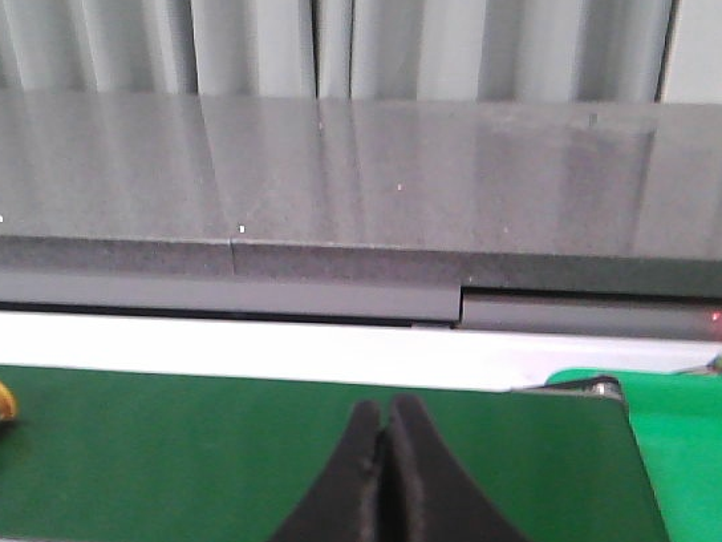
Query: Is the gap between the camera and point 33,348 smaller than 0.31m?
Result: no
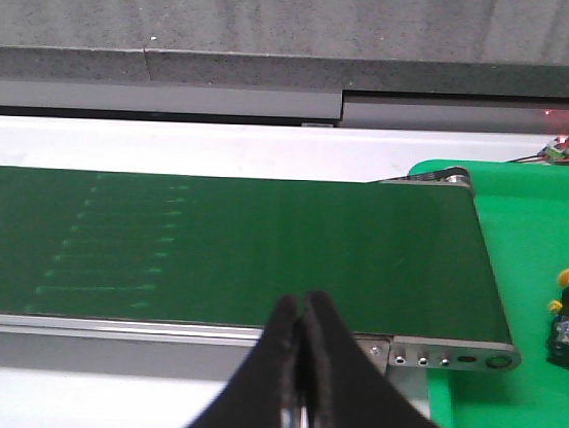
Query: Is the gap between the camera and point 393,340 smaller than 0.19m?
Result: no
